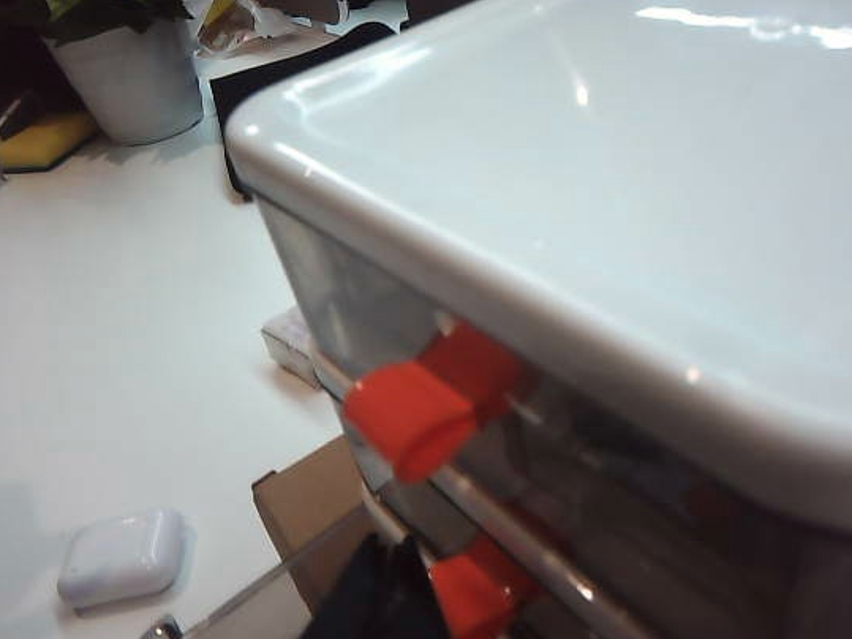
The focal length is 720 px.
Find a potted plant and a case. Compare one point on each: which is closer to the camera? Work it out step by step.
Potted plant: pixel (105, 3), depth ≈ 74.3 cm
Case: pixel (124, 557), depth ≈ 34.3 cm
Compare the depths: 34.3 < 74.3
Closer: case
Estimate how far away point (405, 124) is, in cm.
12.0
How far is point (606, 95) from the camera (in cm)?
11.7
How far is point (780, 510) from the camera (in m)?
0.062
